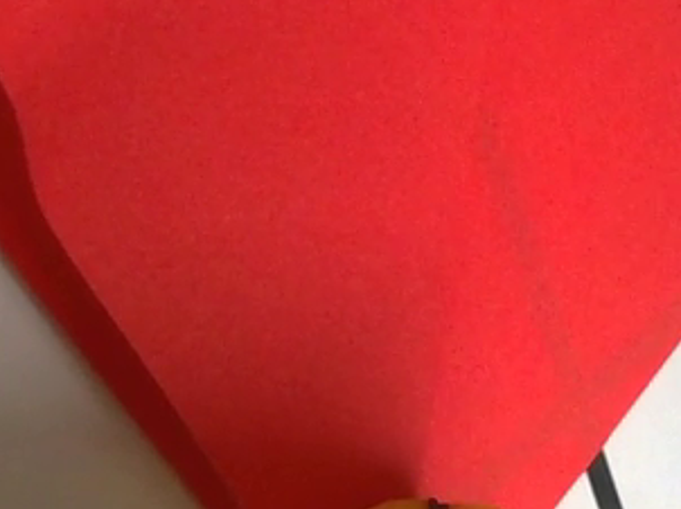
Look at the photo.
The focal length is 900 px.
How distant is the paper seen at [364, 86] from the surface at [319, 55]? About 0.6 cm.
Looking at this photo, what's the depth of the paper seen at [364, 86]? The paper seen at [364, 86] sits about 9.3 cm away.
Work out how far the surface at [7, 316] is from the camera's viewpoint. Approximately 7.5 cm.
Camera-to-surface at [447, 309] range? The surface at [447, 309] sits about 9.9 cm away.
